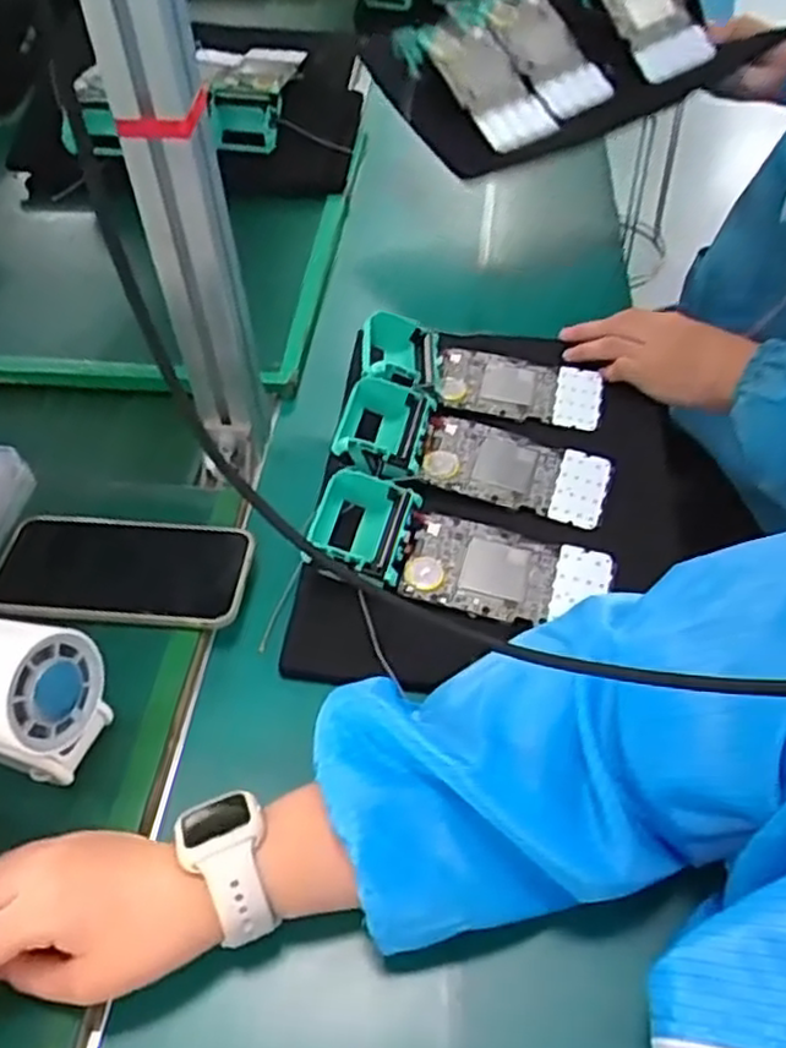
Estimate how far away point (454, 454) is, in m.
0.558
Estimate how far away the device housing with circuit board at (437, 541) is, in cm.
52.1
